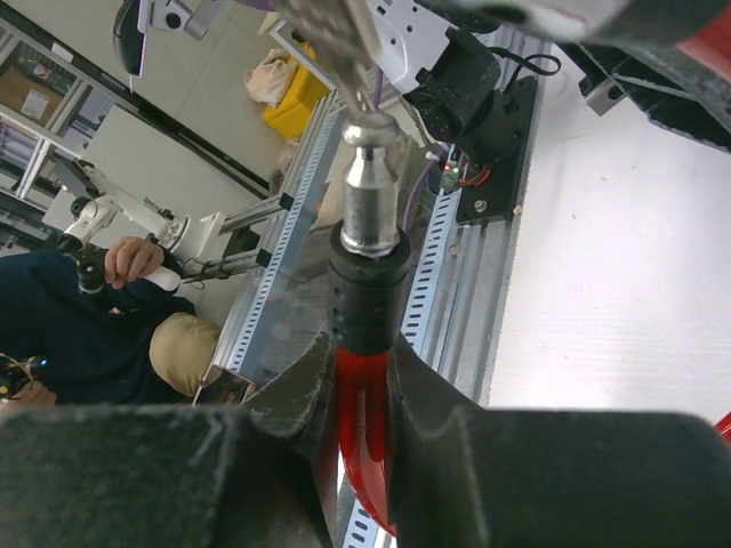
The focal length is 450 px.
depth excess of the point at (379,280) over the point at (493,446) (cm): 5.3
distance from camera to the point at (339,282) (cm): 8.9
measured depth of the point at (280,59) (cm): 257.8
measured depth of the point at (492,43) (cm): 62.2
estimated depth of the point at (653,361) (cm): 31.0
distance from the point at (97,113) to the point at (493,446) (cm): 276.4
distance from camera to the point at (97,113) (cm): 226.2
